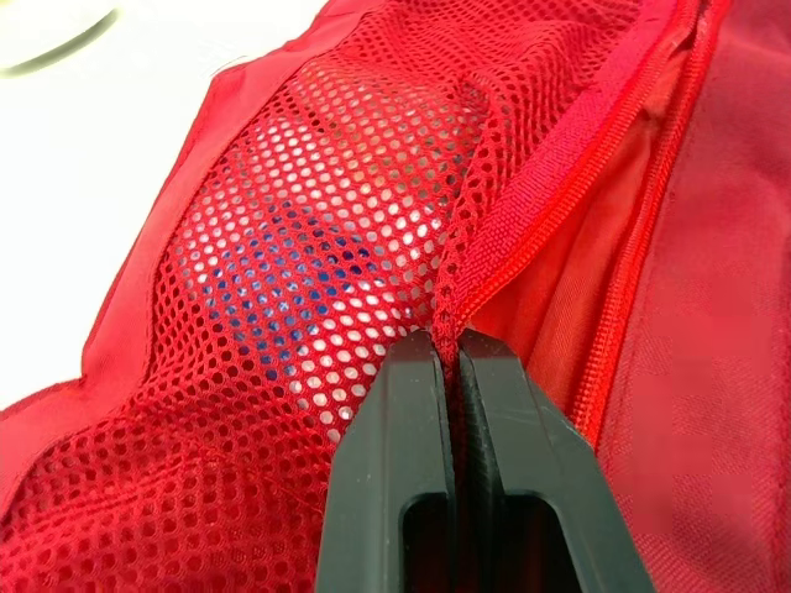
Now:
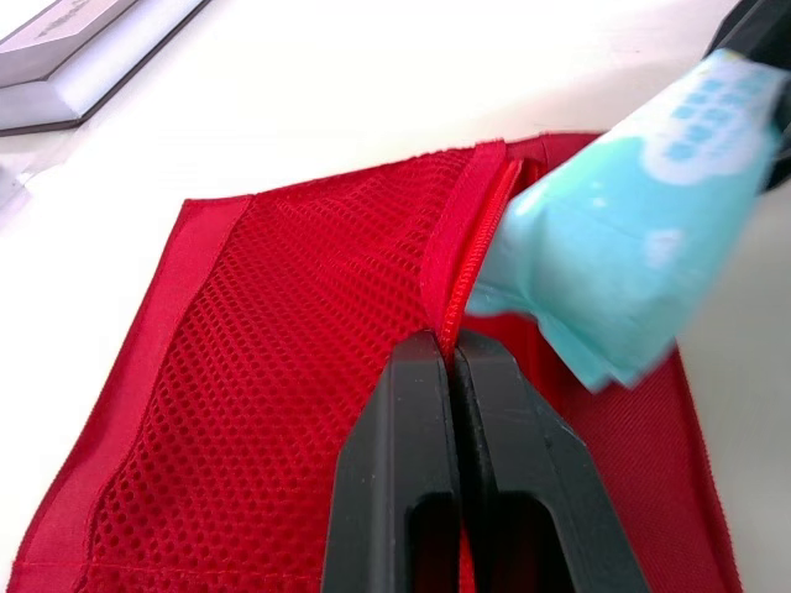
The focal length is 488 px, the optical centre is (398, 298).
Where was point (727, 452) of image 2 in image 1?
out of view
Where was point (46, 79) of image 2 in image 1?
out of view
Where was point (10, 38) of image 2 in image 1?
out of view
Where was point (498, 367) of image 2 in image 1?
on the gripper
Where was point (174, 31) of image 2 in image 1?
out of view
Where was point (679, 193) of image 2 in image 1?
out of view
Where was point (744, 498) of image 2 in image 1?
out of view
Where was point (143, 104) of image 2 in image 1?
out of view
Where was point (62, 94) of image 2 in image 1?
out of view
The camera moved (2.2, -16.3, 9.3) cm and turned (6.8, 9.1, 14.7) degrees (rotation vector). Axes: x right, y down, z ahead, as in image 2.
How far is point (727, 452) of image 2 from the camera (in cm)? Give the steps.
Match in image 1: out of view, so can't triangulate
Depth by eye ≈ 10.6 cm
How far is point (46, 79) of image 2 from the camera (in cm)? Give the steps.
Match in image 1: out of view, so can't triangulate
Depth by eye ≈ 32.0 cm
